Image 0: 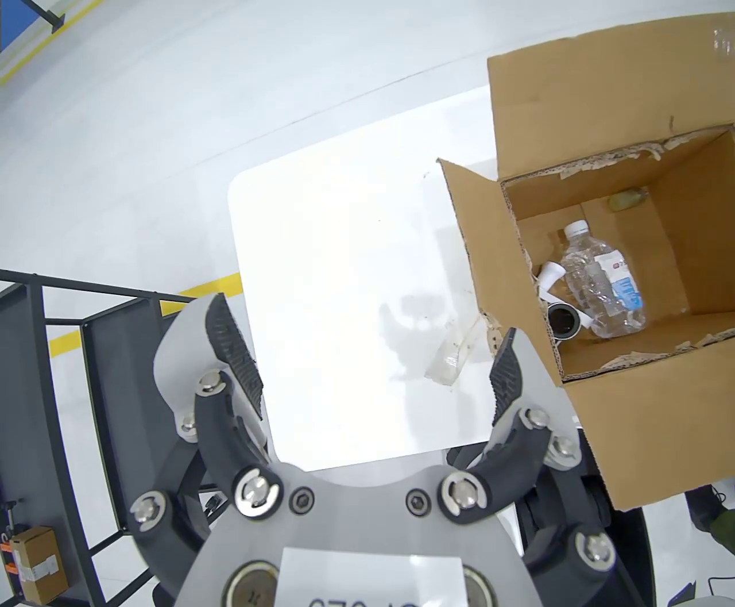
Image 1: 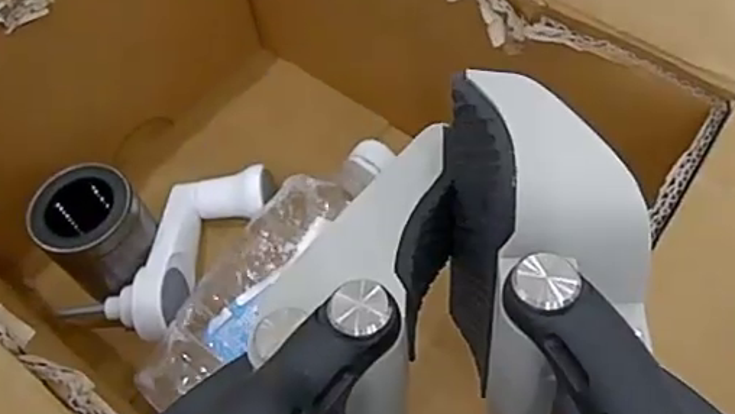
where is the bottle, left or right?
Left

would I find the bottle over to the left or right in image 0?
Right

